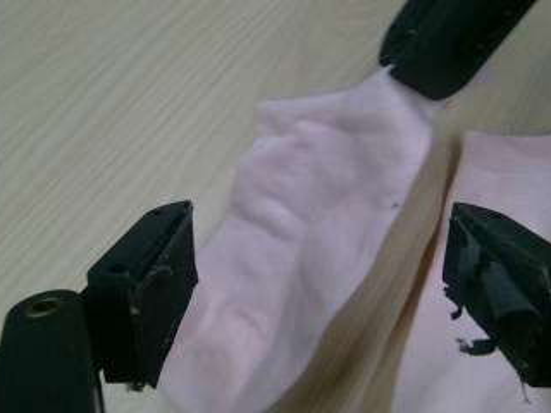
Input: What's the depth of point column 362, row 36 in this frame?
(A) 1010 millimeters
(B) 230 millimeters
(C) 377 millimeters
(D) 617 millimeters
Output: B
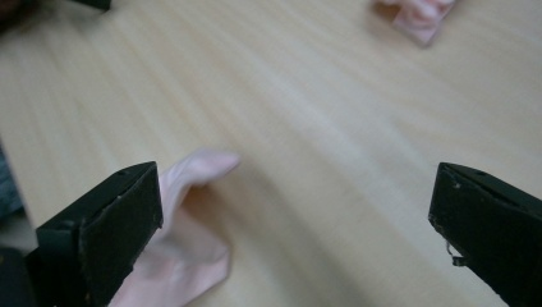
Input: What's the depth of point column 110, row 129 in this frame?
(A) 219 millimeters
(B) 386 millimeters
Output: A
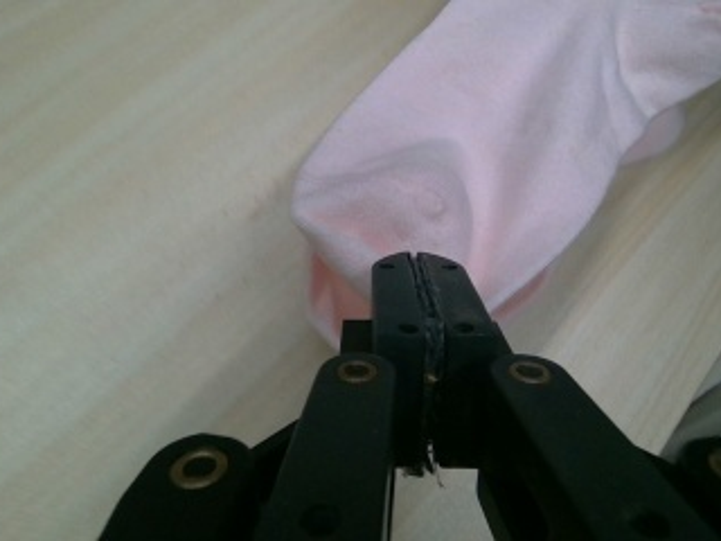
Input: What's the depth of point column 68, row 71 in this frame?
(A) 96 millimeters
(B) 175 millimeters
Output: B
